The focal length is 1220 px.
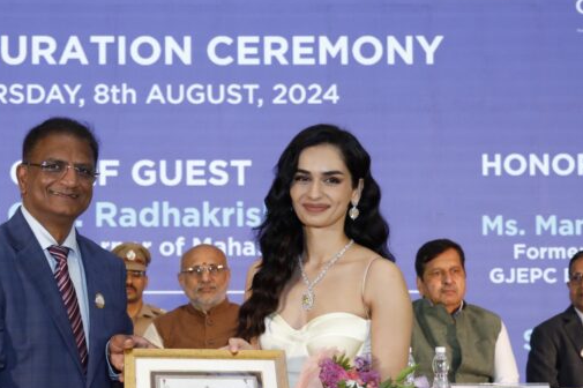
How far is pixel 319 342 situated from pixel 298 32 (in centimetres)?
356

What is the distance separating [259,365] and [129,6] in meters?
3.80

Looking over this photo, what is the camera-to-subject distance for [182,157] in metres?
6.03

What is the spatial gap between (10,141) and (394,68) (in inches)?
75.2

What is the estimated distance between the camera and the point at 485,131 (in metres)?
6.10

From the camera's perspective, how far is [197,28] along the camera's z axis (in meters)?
6.05

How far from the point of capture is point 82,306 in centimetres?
249

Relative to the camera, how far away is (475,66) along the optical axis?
6105 millimetres

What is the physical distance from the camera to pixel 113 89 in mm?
5967

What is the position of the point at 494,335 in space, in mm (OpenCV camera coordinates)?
(858, 600, 5225)

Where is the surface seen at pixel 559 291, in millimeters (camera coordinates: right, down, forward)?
(1316, 483, 6114)

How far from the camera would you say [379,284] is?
8.73 feet

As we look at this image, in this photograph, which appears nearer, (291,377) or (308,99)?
(291,377)

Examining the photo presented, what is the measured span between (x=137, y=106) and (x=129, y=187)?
0.40 metres

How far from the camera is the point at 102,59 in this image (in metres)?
5.97

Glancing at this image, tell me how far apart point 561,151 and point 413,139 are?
2.38ft

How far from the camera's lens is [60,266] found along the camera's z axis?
2467mm

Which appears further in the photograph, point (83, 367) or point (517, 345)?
point (517, 345)

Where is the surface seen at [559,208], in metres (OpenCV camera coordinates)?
(1.31, 0.07, 6.11)

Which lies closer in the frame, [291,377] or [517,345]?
[291,377]

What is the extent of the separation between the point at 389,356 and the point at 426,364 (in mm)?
2470
